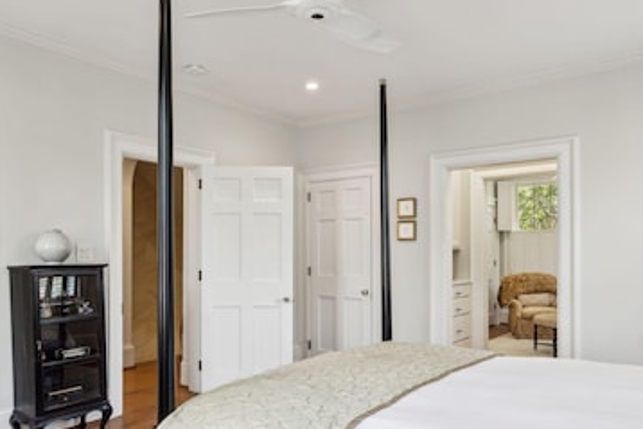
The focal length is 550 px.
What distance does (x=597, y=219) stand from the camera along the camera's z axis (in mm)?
4173

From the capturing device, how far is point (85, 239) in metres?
3.68

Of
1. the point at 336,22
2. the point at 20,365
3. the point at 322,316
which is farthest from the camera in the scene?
the point at 322,316

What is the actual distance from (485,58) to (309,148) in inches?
84.3

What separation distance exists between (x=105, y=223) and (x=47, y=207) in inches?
16.6

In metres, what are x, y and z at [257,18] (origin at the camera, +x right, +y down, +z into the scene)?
(-0.39, -1.15, 3.34)

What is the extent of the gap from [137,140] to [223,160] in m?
0.98

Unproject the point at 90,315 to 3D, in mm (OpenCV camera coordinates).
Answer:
(-1494, 652, 3398)

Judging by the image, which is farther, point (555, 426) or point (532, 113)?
point (532, 113)

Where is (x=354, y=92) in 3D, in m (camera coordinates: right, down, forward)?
(0.27, -1.03, 4.81)

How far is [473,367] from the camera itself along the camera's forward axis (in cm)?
228

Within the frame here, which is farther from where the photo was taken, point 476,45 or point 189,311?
point 189,311

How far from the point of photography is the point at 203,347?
14.8 feet

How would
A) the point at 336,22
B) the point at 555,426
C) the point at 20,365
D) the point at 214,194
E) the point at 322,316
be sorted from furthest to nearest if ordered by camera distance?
the point at 322,316 > the point at 214,194 > the point at 20,365 > the point at 336,22 > the point at 555,426

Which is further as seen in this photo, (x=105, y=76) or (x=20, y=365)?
(x=105, y=76)

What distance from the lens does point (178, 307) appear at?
590 cm

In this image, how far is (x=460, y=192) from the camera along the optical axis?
21.5ft

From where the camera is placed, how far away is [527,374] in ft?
6.95

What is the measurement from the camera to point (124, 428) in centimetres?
358

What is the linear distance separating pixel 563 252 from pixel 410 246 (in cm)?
127

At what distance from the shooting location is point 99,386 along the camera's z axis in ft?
11.3

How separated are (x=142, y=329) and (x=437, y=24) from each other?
433 cm

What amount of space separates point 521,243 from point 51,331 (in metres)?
7.86
